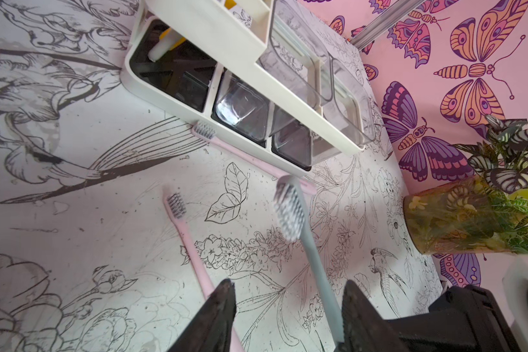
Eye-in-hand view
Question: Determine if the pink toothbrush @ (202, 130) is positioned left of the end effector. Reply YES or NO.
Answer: YES.

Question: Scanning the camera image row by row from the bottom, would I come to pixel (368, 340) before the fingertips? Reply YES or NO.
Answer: YES.

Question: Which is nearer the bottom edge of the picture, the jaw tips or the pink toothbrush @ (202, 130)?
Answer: The jaw tips.

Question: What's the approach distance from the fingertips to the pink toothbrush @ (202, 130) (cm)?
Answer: 14.2cm.

